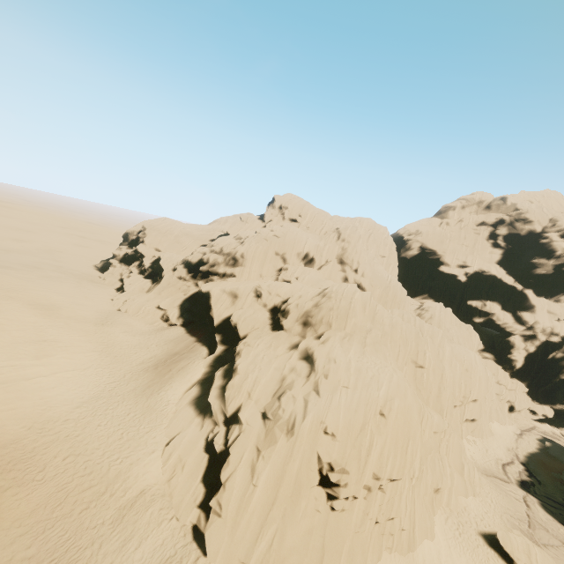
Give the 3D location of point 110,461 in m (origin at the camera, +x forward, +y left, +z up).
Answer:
(17.86, 10.86, -11.36)

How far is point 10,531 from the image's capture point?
1354 cm

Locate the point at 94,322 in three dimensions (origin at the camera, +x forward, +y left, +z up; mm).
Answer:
(35094, 23304, -5100)

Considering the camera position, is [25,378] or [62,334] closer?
[25,378]

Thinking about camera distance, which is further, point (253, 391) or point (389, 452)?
point (253, 391)

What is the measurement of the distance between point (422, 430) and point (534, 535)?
16886mm

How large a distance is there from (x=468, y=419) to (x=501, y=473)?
6234 mm

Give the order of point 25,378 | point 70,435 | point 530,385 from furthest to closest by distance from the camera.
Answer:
point 530,385 > point 25,378 > point 70,435

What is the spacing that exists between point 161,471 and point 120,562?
5.01 m

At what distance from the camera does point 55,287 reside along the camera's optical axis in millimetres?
41812

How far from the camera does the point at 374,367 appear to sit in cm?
2184

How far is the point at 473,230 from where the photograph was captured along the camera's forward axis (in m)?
61.0

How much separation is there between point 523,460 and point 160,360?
152 feet

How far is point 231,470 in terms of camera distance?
1664cm

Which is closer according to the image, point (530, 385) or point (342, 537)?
point (342, 537)

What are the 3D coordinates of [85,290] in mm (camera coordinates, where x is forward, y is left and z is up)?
(47156, 32788, -1400)

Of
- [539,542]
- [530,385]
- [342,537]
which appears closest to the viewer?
[342,537]

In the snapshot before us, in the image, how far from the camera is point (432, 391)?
101ft

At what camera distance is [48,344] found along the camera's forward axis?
26594 millimetres

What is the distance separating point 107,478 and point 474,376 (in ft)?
137

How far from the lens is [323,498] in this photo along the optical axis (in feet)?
55.8

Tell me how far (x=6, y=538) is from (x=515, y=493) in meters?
41.4

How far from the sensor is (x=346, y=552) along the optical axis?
16.0 meters
